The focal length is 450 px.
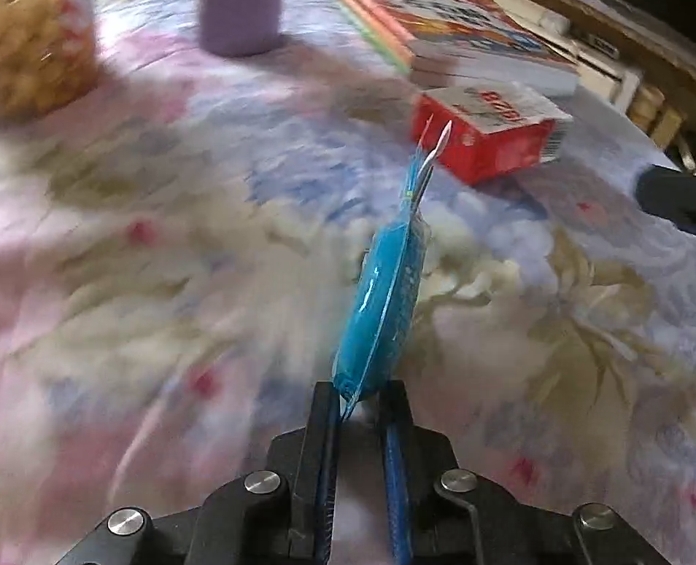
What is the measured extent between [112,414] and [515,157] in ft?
0.669

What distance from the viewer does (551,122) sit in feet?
0.692

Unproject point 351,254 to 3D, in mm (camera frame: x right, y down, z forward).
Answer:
(1, -9, 157)

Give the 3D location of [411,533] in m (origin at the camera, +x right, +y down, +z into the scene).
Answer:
(0.010, 0.042, 0.069)

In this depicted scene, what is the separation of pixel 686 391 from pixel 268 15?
0.985 ft

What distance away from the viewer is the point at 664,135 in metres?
1.052

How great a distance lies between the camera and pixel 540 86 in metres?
0.293

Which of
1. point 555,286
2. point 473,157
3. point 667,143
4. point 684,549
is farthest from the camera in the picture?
point 667,143

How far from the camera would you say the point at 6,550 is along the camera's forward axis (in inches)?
3.07

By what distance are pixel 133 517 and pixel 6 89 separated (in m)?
0.237

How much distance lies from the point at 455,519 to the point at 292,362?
69 millimetres

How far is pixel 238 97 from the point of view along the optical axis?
22.2 cm

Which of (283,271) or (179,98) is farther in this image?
(179,98)

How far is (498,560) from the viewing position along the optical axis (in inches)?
2.21

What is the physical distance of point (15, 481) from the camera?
0.090m

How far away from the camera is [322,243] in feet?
0.523

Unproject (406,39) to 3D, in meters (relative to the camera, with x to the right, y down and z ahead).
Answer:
(0.035, -0.150, 0.252)

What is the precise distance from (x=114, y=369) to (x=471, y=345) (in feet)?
0.356

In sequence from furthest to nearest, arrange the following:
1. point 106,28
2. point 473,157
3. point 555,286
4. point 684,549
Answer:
1. point 106,28
2. point 473,157
3. point 555,286
4. point 684,549

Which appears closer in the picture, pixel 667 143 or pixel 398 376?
pixel 398 376

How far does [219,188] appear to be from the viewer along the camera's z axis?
0.173 m

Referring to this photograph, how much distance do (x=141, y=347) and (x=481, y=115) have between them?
173 mm
